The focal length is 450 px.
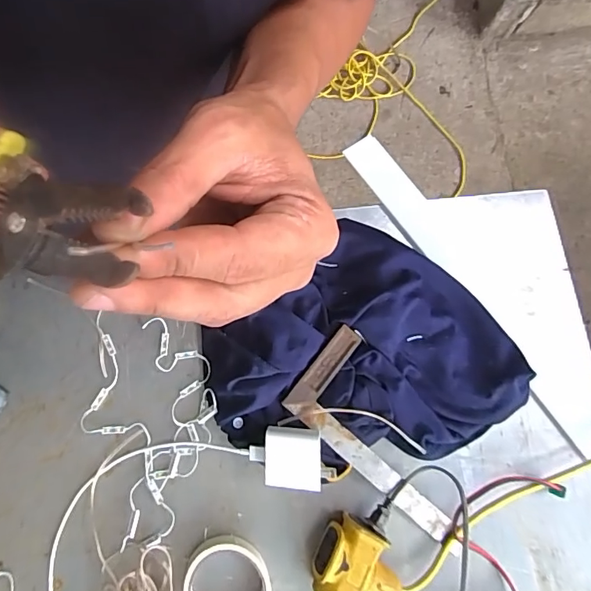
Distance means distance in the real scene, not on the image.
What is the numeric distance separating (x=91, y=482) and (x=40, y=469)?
5.9 centimetres

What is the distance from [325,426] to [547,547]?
275 mm

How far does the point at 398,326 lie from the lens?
54.0cm

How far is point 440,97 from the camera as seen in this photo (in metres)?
1.556

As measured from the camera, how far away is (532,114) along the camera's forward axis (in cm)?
160.4

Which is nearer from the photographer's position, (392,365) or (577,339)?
(392,365)

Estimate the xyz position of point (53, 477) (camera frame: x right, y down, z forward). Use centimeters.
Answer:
(-27.6, 20.4, 49.1)

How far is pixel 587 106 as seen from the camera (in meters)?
1.660

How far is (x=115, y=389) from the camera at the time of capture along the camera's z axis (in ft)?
1.690

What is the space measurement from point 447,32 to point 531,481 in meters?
1.526

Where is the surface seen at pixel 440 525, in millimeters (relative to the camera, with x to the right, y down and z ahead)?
(147, 246, 570)

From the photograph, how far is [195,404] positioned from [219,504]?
0.364 feet

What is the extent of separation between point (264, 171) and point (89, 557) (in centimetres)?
52.0

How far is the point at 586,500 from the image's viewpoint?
606 millimetres

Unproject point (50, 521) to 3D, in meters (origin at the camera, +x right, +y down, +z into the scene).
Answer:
(-0.276, 0.250, 0.491)

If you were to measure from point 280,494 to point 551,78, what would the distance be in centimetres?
170.3

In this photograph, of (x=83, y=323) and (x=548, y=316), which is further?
(x=548, y=316)

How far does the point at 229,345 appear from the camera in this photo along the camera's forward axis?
510mm

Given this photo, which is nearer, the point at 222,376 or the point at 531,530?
the point at 222,376

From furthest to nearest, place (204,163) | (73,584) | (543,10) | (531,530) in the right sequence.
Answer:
(543,10), (531,530), (73,584), (204,163)

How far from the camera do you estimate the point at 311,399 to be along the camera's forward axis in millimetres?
524

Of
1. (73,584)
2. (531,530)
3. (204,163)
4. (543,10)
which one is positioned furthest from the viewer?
(543,10)

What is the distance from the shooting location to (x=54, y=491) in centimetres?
49.2
